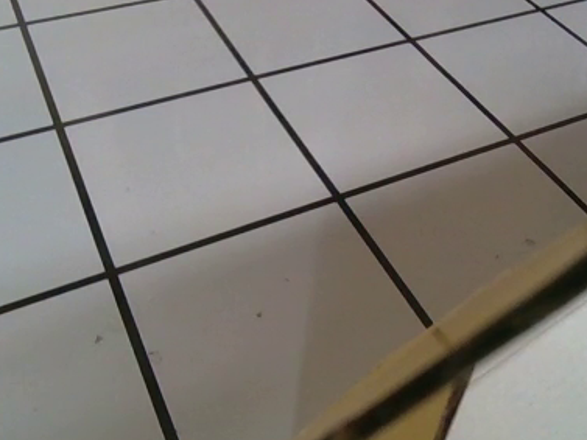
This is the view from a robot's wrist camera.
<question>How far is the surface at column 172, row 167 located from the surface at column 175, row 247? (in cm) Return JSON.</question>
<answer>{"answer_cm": 4.9}</answer>
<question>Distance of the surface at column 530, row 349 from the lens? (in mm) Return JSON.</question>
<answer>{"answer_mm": 220}</answer>
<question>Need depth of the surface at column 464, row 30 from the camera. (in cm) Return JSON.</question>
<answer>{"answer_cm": 37.5}</answer>
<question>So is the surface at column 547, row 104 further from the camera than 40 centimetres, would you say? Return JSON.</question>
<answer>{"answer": false}</answer>
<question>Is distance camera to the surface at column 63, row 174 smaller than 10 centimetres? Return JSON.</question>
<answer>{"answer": false}</answer>
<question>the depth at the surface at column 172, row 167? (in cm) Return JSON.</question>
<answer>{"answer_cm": 29.1}</answer>
